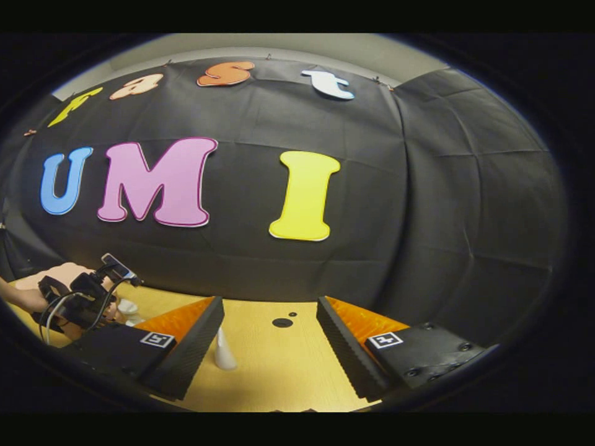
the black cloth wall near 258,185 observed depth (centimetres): 45
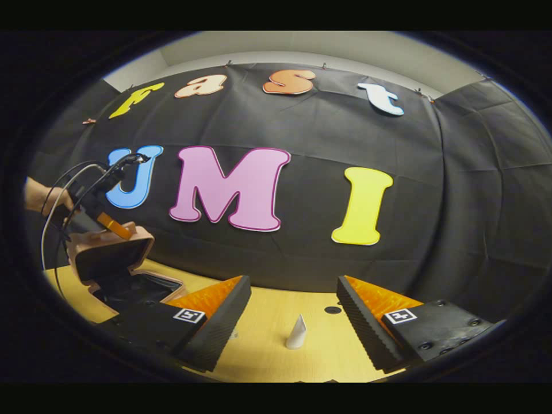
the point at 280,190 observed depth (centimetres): 48
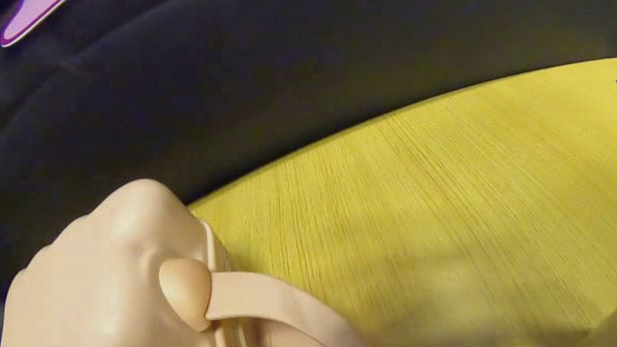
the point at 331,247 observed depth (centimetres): 24
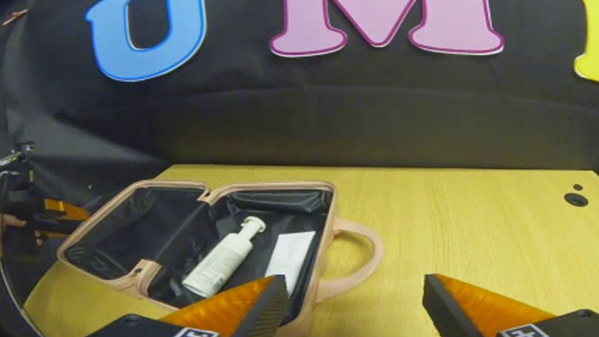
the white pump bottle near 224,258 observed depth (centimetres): 34
